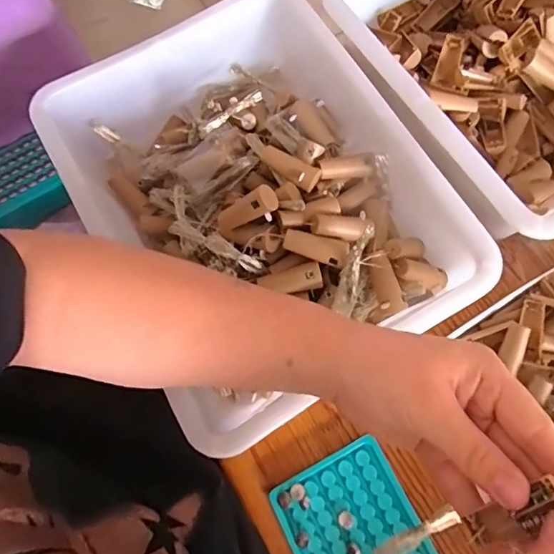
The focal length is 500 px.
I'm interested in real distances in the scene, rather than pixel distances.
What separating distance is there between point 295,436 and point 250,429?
10.4 cm

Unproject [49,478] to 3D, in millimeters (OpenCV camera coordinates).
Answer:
(-151, 132, 354)

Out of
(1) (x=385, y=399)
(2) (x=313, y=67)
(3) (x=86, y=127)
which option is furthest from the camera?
(2) (x=313, y=67)

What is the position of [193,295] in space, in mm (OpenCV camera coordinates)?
(-51, 10, 311)

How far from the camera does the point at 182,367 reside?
0.313 meters

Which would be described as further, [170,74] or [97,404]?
[170,74]

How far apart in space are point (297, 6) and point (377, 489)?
42.6 cm

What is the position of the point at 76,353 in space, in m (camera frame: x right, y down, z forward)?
(-0.120, 0.045, 0.313)

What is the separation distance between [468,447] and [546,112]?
334 millimetres

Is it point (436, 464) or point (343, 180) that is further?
point (343, 180)

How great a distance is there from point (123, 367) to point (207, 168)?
191mm

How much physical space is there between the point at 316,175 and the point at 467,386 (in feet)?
0.701

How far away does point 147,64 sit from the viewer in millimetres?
429

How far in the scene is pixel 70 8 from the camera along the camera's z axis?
50.49 inches

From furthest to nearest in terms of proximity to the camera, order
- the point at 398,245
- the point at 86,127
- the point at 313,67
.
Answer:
the point at 313,67, the point at 86,127, the point at 398,245

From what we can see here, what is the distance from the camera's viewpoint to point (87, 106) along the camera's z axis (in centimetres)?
43.5

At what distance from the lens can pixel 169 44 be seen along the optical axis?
425 millimetres

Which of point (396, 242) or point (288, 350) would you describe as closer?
point (288, 350)

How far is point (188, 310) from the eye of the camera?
30.8 centimetres

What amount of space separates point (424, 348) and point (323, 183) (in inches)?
7.96

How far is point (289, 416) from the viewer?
0.342 meters

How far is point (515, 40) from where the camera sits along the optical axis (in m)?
0.399

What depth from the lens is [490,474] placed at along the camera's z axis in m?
0.230
